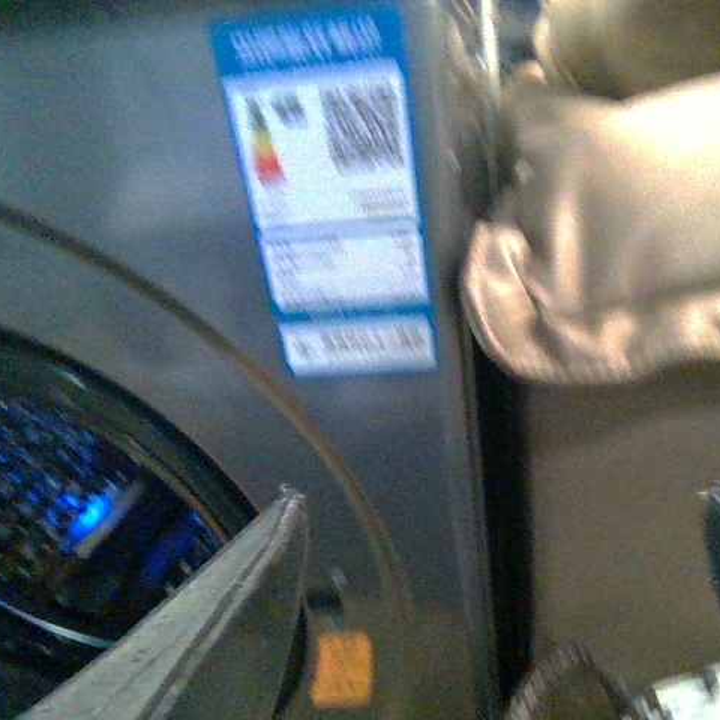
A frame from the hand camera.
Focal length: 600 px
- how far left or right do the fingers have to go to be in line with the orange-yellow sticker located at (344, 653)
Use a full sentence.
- To line the gripper up with the orange-yellow sticker located at (344, 653), it needs to move 6.4 centimetres left.
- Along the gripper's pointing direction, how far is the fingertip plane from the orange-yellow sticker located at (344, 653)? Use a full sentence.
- The forward distance from the fingertips along the tool axis to the orange-yellow sticker located at (344, 653) is 14.0 centimetres.
